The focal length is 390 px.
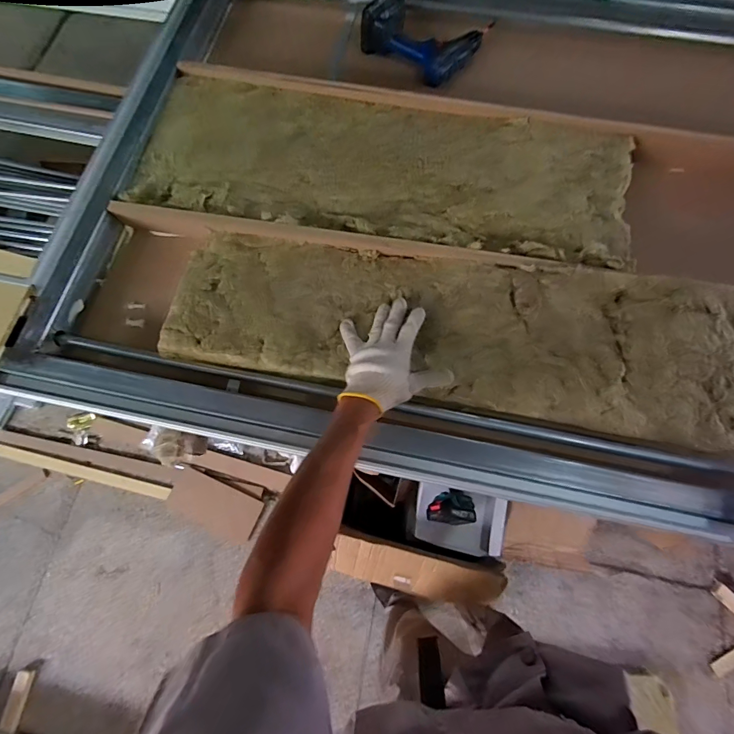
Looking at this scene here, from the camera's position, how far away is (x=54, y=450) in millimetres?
1536

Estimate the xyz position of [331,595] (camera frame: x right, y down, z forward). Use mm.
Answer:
(-120, 782, 1307)

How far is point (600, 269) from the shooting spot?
2.020ft

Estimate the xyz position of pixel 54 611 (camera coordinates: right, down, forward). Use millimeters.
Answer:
(-1120, 874, 1362)

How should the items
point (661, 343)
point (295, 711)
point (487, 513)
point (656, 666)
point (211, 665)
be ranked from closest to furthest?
point (295, 711) < point (211, 665) < point (661, 343) < point (487, 513) < point (656, 666)

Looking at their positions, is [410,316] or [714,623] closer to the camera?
[410,316]

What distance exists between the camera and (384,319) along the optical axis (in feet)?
1.970

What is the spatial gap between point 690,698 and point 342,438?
1.686m

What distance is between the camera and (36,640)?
4.370ft

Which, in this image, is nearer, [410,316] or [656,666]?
[410,316]

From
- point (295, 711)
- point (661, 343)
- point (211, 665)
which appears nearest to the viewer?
point (295, 711)

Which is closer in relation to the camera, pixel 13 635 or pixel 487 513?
pixel 487 513

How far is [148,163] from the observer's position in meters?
0.728

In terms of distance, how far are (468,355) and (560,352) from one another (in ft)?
0.449

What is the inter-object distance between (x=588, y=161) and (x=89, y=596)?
1.959 meters

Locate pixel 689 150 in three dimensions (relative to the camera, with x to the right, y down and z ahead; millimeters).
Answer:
(828, -554, 1006)

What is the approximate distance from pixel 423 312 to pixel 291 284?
22.3 centimetres

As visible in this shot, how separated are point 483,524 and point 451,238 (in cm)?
73.7

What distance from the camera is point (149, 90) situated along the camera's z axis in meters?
0.774

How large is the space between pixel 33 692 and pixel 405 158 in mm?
1973

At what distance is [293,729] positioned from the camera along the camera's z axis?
0.206m

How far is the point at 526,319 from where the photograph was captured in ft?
1.981

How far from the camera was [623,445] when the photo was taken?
1.843ft
